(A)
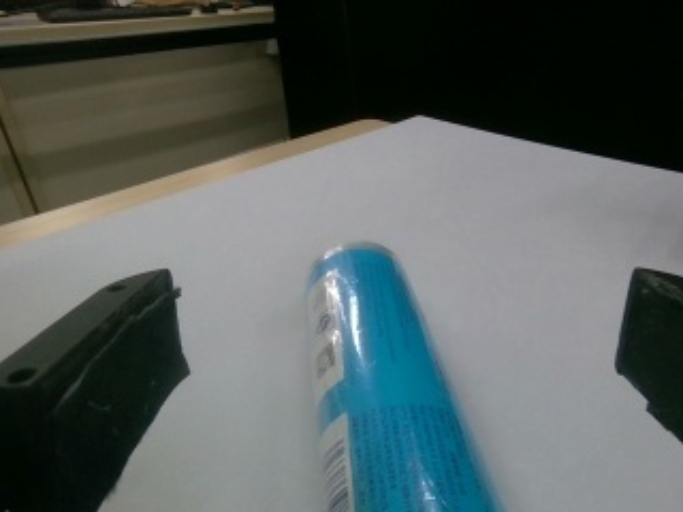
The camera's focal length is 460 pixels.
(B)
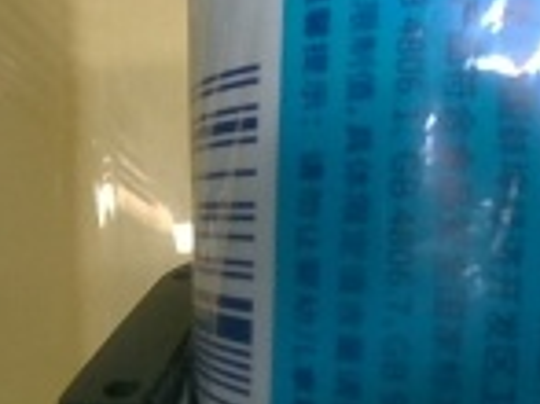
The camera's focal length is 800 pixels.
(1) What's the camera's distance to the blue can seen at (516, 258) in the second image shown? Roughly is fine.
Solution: Roughly 5 cm from the viewpoint.
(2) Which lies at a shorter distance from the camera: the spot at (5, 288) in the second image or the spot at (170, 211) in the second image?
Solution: Pretty sure it's the spot at (5, 288) in the second image.
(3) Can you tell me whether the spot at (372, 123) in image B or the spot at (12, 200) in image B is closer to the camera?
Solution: Should be the spot at (372, 123) in image B.
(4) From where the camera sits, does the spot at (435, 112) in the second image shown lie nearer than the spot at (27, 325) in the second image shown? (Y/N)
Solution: Y
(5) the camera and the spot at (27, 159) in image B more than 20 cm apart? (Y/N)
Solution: Y
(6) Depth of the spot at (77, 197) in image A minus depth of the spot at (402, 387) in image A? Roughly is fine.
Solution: It's 131 cm farther away.
